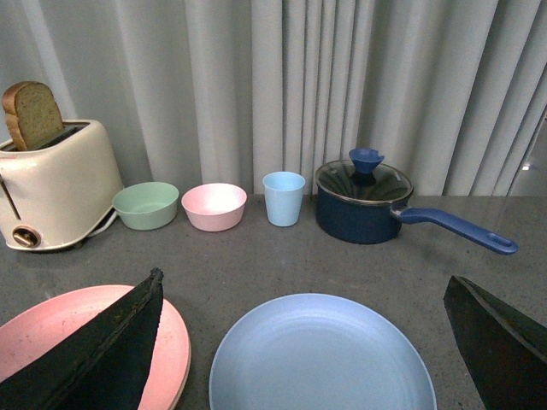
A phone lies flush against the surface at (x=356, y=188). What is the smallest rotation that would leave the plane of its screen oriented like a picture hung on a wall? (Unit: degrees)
88
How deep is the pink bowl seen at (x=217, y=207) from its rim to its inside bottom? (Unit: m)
0.037
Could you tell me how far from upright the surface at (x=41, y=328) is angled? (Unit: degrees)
53
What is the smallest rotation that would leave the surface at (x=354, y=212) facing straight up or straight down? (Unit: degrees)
85
